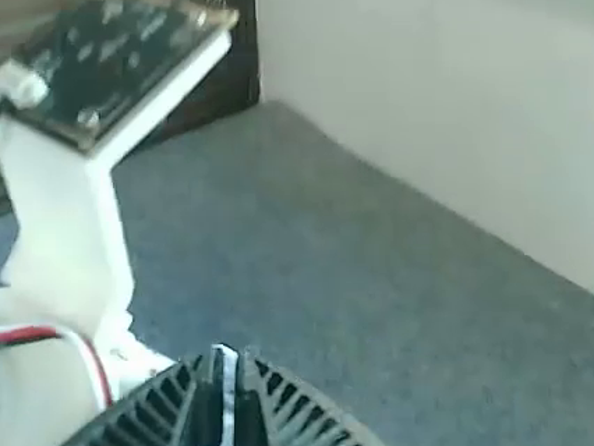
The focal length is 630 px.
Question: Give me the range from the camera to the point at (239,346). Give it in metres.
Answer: 0.506 m.

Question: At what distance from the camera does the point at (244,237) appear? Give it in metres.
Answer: 0.611 m.

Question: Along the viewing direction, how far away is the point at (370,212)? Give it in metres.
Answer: 0.635 m.

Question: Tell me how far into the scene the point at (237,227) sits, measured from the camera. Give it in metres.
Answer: 0.622 m.

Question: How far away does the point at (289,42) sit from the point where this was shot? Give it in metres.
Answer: 0.733 m.

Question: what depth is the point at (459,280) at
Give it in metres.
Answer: 0.558 m.

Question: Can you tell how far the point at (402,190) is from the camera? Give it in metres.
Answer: 0.664 m.

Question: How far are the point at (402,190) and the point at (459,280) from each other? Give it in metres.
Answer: 0.140 m.

